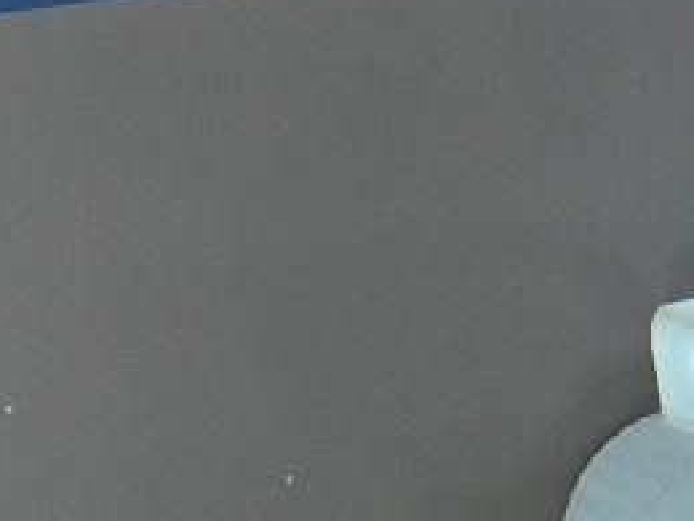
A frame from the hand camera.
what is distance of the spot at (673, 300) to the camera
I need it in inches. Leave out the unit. 14.0
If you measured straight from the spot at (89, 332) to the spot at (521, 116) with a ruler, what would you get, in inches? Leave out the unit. 5.2
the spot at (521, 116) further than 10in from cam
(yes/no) yes
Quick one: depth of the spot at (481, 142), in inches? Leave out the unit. 13.7
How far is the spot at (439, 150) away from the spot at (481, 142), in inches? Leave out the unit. 0.5
